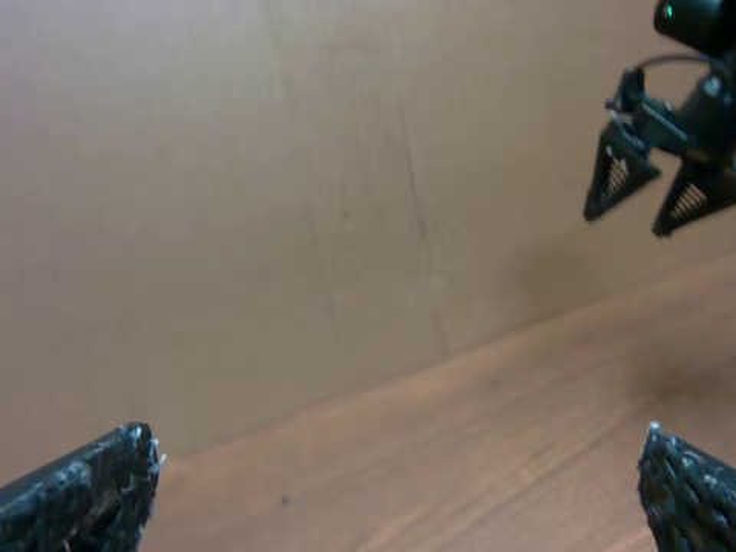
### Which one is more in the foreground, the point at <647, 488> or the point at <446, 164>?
The point at <647, 488>.

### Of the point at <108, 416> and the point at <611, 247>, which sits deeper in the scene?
The point at <611, 247>.

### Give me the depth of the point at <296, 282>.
About 63.5 centimeters.

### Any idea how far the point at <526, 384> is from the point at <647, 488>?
About 52.3 centimeters.

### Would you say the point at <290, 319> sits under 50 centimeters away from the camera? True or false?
False.

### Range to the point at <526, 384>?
About 58.6 centimeters.

